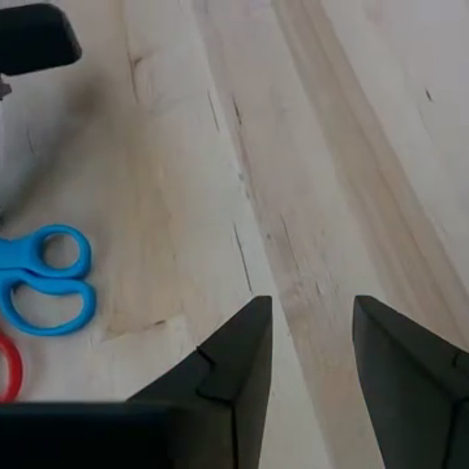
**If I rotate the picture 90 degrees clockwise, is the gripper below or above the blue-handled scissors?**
Below.

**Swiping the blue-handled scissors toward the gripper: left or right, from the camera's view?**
Right.

